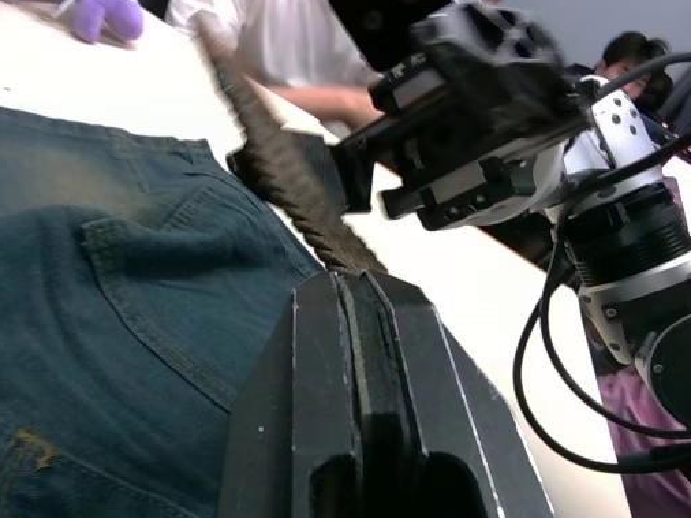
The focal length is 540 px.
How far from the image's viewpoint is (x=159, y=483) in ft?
0.722

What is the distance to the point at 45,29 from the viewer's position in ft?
1.701

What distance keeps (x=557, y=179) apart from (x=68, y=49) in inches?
18.64

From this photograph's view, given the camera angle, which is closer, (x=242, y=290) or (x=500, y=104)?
(x=500, y=104)

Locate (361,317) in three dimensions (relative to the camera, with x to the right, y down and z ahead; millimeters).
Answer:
(2, 8, 74)

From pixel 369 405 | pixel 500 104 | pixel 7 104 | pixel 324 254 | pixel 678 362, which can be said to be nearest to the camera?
pixel 369 405

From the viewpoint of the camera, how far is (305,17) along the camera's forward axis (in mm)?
926

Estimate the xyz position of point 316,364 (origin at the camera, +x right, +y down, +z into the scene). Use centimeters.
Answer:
(-0.4, 1.3, 6.5)

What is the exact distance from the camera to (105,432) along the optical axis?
224mm

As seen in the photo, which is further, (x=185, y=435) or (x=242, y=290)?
(x=242, y=290)

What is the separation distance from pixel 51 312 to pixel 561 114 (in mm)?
242

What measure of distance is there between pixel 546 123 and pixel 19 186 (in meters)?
0.292

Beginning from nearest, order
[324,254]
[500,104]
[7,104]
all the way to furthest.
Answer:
[324,254], [500,104], [7,104]

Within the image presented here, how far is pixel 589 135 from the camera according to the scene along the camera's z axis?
0.283 meters

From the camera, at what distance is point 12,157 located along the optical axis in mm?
333

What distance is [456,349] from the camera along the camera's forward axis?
0.069m

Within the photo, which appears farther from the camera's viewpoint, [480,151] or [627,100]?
[627,100]

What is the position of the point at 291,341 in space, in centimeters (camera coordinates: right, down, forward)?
(-0.7, 1.0, 6.8)

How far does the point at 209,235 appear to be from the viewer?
1.210 ft

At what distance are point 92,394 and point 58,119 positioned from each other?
0.256 meters

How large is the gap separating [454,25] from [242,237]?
25.1 cm

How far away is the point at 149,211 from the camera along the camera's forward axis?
1.181 ft
